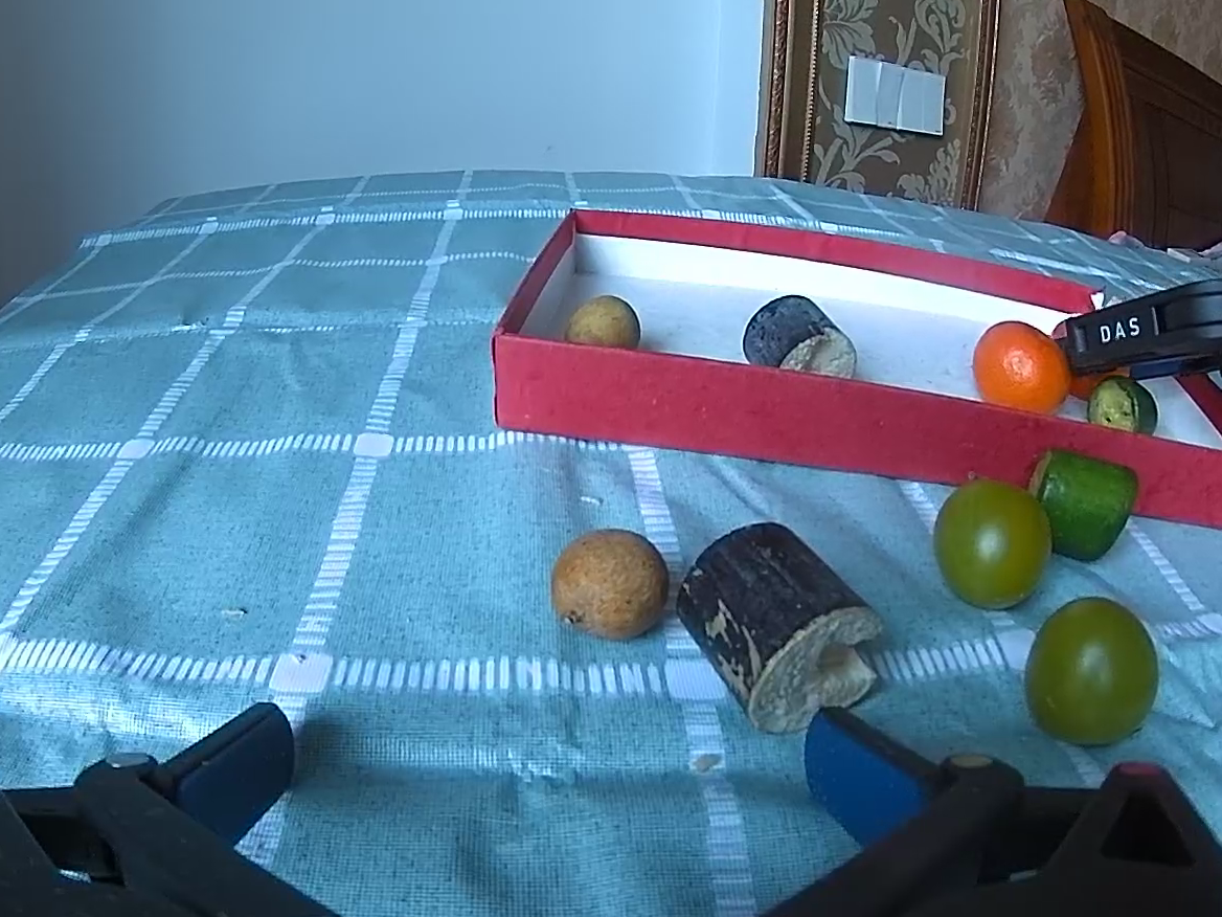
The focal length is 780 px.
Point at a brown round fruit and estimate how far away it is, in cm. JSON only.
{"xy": [611, 574], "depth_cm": 17.3}
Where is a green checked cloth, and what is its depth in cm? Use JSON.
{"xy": [221, 470], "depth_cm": 24.4}
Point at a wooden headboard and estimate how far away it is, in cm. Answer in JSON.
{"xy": [1162, 158], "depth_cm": 96.8}
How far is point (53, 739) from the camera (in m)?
0.150
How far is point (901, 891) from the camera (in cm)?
6.7
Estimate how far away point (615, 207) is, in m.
0.524
